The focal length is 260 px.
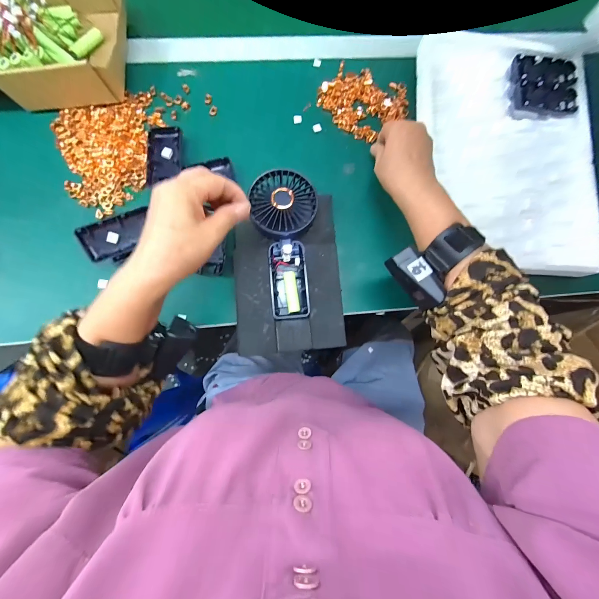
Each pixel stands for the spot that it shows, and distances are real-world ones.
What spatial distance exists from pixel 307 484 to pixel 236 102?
1.571ft

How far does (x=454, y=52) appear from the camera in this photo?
40.0 cm

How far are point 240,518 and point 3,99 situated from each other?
562 mm

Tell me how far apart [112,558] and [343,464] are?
0.152 m

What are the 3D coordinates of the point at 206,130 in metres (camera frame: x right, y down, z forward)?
(-0.135, -0.243, 0.380)

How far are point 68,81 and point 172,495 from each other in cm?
56.0

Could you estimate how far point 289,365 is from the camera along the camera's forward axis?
60.2 cm

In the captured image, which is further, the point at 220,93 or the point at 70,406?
the point at 220,93

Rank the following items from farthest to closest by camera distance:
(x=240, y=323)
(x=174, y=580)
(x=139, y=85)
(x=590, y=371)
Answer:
1. (x=139, y=85)
2. (x=240, y=323)
3. (x=590, y=371)
4. (x=174, y=580)

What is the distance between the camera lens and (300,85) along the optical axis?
397 millimetres

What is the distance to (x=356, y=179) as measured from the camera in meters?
0.383

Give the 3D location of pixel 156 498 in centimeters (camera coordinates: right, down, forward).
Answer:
(-9.3, 13.0, 17.2)

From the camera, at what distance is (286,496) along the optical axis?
7.33 inches

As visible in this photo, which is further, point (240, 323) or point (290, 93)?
point (290, 93)

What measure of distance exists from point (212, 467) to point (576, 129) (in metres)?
0.624

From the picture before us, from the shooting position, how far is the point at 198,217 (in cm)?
22.7

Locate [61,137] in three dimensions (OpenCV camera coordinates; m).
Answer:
(-0.325, -0.220, 0.359)

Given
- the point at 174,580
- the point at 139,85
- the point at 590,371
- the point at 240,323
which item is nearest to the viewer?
the point at 174,580

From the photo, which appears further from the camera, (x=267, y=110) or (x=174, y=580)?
(x=267, y=110)

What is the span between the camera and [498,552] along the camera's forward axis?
15.2 centimetres

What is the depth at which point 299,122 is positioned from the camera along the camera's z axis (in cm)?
39.4

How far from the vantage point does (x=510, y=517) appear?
6.47 inches

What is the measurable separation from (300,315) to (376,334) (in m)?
0.381
